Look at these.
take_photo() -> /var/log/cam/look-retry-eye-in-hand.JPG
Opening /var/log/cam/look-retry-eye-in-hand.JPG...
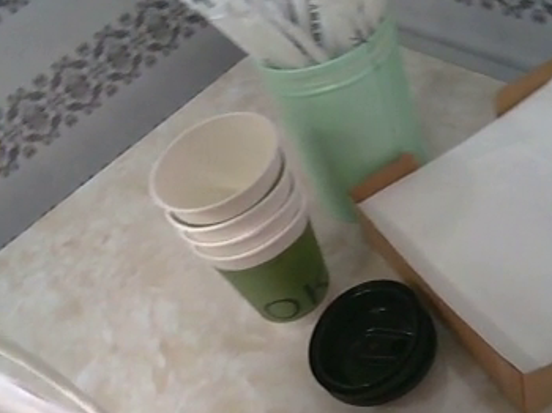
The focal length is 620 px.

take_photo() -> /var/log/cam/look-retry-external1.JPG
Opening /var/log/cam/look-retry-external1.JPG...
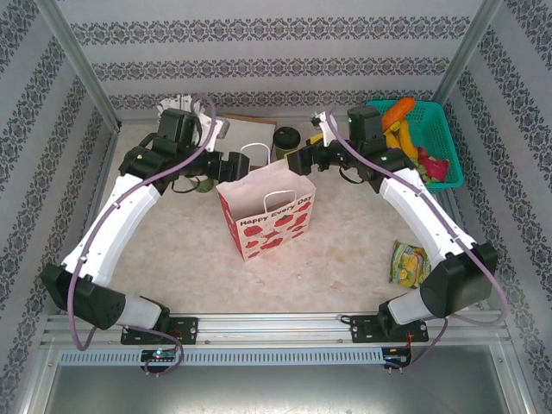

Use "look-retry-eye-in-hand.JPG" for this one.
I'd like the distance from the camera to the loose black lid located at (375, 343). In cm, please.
~43.7 cm
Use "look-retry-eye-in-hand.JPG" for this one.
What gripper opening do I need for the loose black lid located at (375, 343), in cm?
~8.9 cm
